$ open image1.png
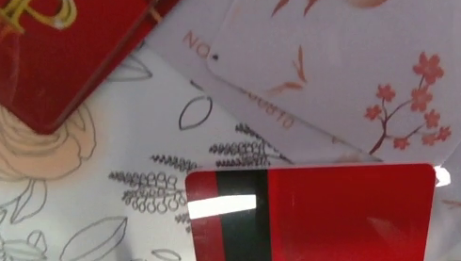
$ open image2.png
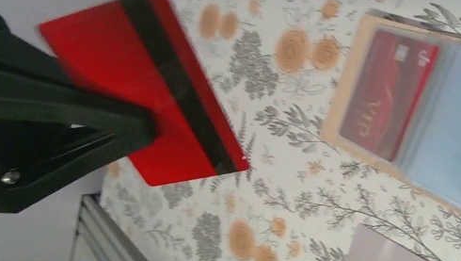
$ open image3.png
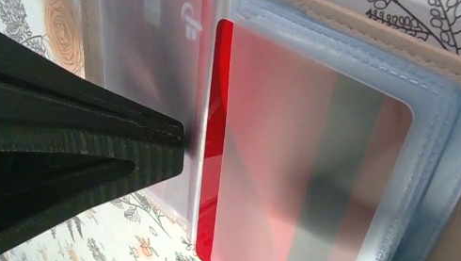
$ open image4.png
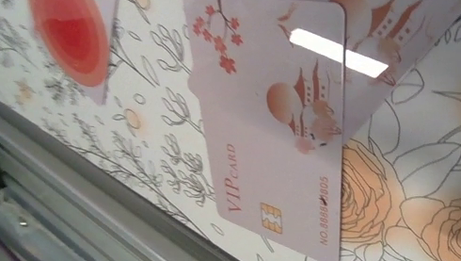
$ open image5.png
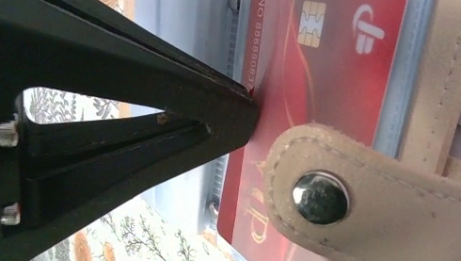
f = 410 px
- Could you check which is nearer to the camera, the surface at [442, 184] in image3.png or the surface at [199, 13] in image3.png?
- The surface at [442, 184] in image3.png is closer to the camera.
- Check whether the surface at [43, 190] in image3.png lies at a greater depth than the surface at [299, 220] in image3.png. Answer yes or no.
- Yes
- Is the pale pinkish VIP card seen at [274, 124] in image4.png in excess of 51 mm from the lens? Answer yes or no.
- Yes
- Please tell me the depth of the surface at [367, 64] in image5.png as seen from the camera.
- Estimated at 87 mm.
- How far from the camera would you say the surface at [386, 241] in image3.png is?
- I'd estimate 85 mm.
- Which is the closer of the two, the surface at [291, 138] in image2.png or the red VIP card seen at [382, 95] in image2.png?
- Pretty sure it's the red VIP card seen at [382, 95] in image2.png.
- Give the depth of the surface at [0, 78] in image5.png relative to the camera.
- It's roughly 74 mm from the lens.
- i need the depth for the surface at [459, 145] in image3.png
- It's roughly 69 mm from the lens.
